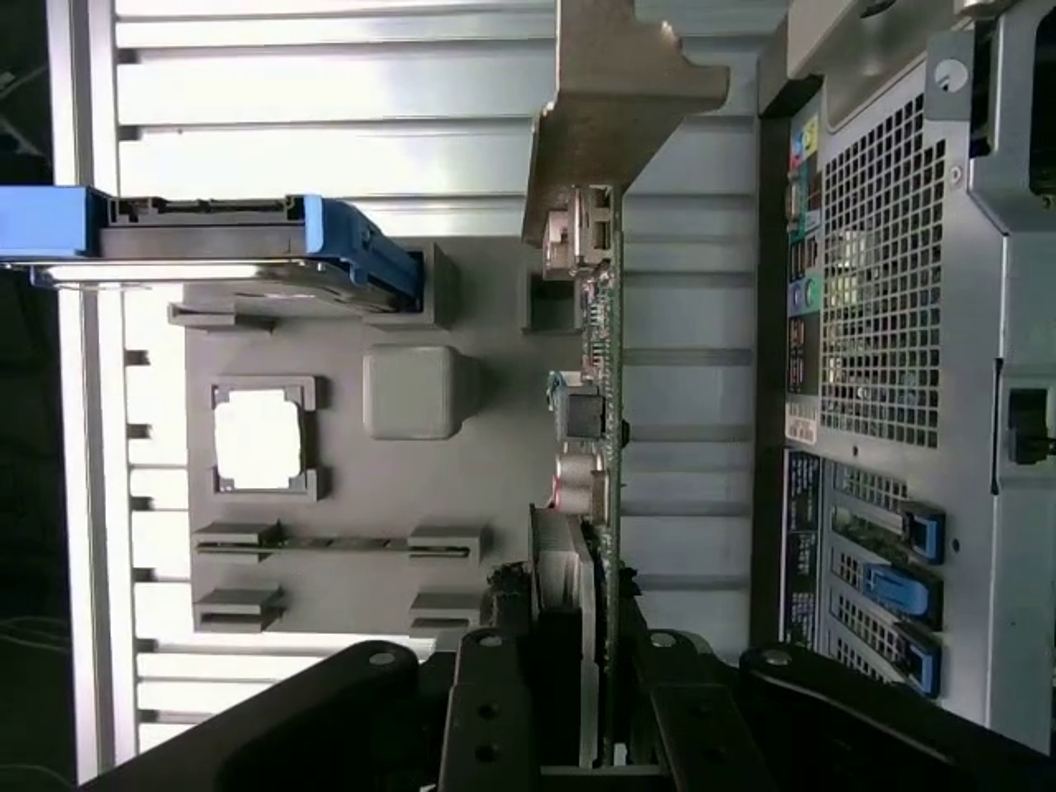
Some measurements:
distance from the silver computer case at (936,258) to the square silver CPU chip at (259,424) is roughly 29.5 centimetres
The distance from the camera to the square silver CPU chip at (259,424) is 32.7 centimetres.
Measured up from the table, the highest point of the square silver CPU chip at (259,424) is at 2.3 centimetres.
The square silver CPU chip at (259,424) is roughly 4.7 centimetres across.
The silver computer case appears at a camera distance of 19.6 centimetres.
